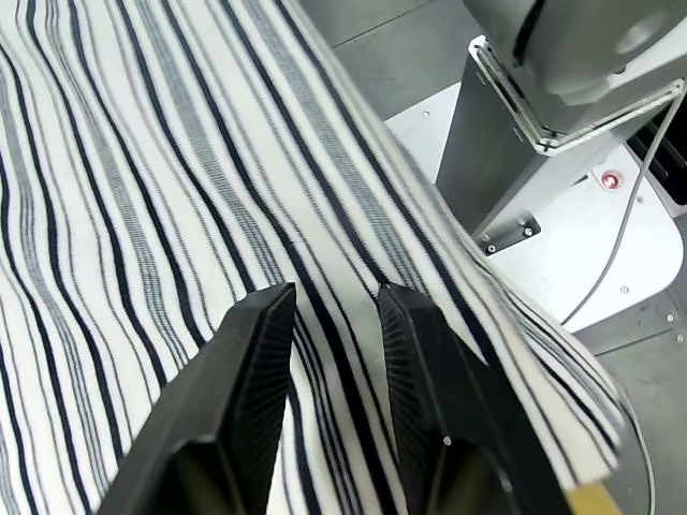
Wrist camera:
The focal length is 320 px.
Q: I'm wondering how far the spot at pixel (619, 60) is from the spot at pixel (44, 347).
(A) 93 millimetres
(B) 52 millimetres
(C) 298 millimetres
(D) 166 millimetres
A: (C) 298 millimetres
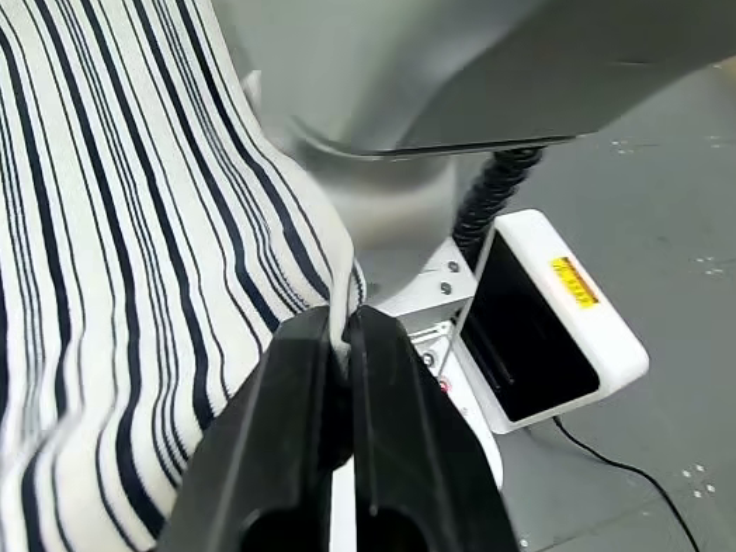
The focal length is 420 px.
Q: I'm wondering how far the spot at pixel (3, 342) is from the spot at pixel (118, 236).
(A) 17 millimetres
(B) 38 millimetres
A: (B) 38 millimetres
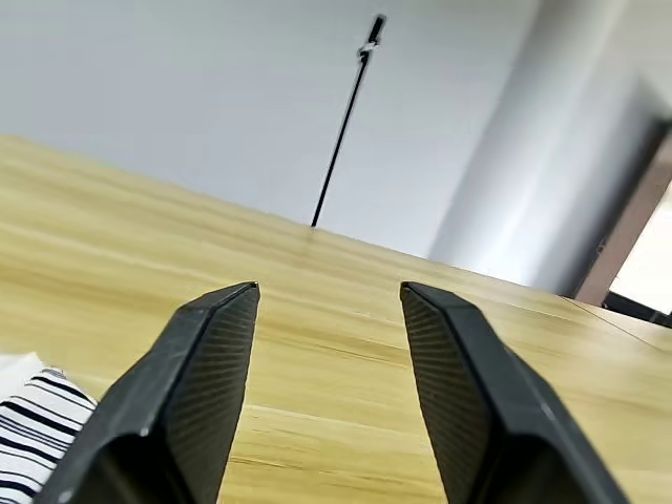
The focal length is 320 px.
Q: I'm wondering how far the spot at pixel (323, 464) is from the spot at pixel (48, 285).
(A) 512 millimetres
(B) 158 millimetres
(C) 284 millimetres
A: (C) 284 millimetres
